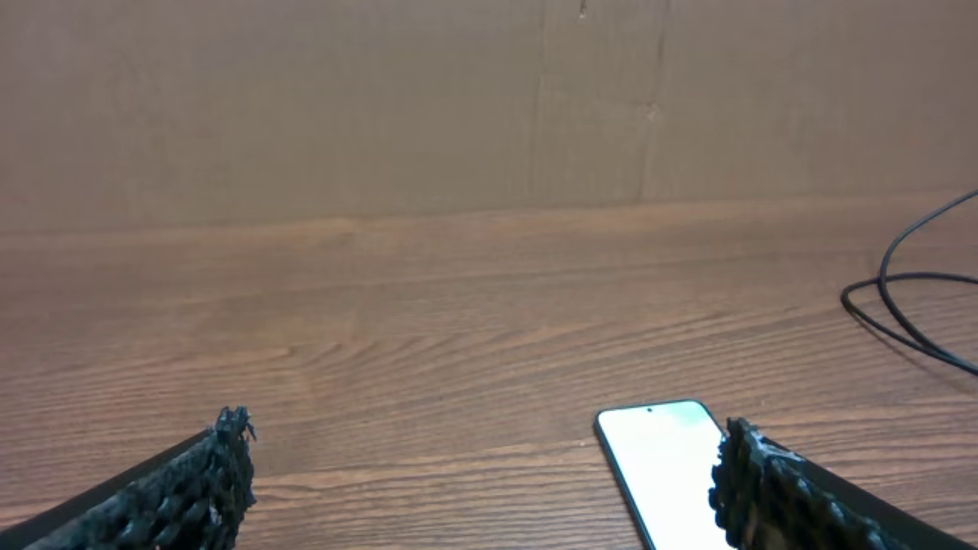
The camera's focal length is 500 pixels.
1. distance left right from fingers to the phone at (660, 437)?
I'd say 10.6 cm right.
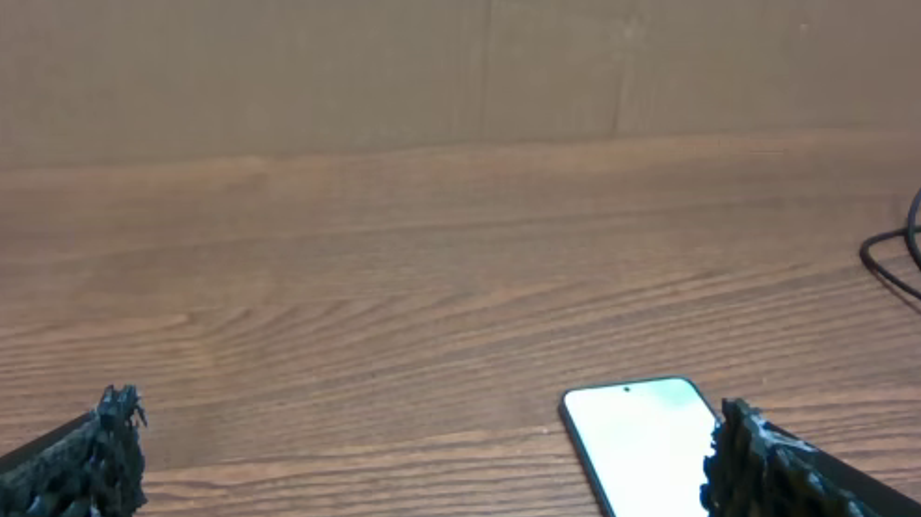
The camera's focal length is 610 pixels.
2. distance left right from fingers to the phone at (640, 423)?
I'd say 10.6 cm right.
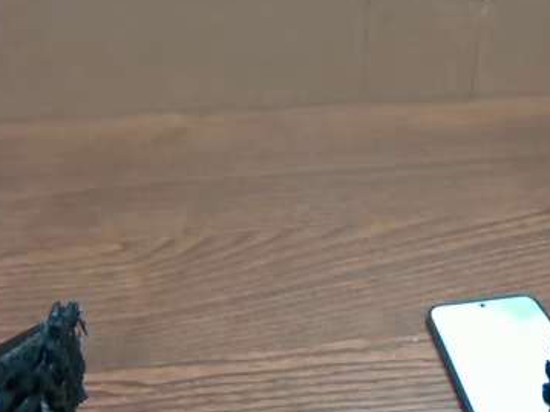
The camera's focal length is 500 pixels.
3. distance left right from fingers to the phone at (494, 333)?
I'd say 10.6 cm right.
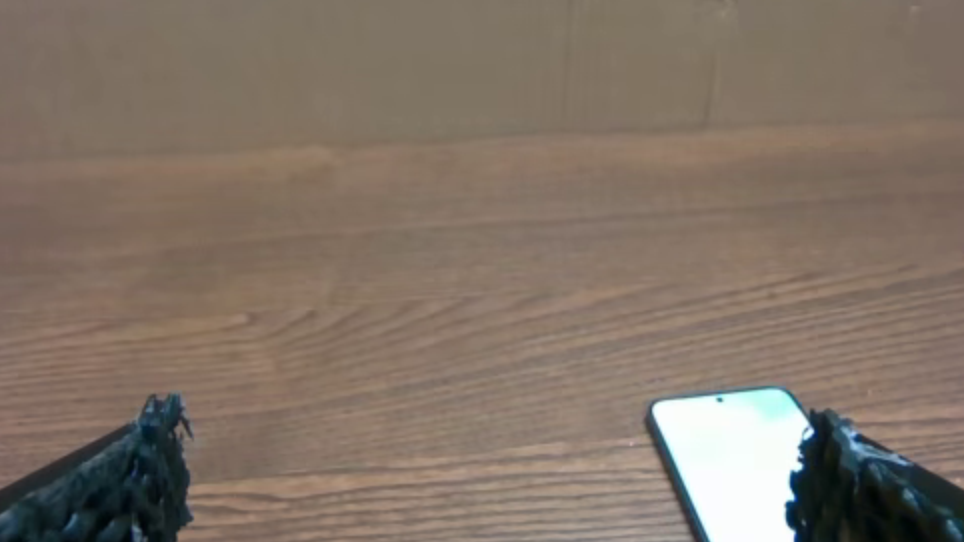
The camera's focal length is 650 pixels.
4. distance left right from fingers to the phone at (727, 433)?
I'd say 10.8 cm right.
